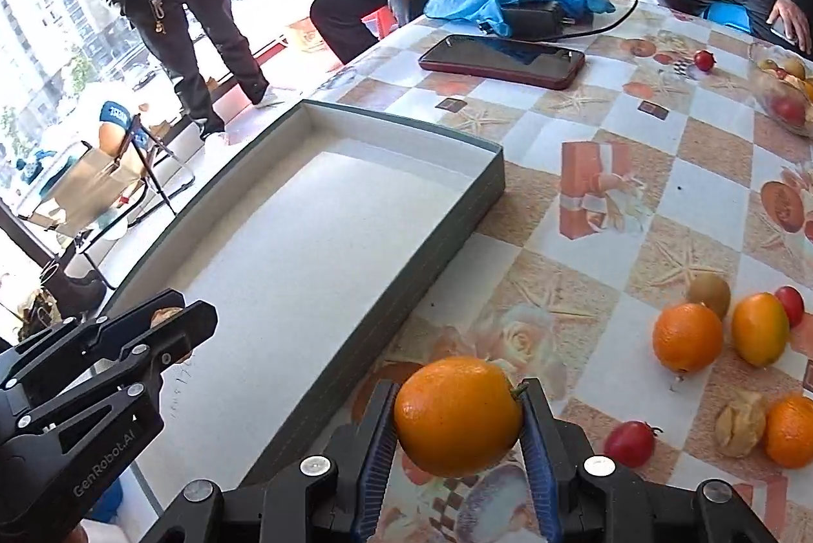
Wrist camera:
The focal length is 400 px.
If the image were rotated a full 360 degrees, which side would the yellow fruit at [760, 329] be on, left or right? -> Right
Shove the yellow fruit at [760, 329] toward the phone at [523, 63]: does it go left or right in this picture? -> Left
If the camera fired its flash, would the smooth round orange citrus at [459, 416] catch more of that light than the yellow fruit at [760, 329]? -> Yes
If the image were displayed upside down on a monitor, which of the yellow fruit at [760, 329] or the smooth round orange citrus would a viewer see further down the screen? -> The yellow fruit
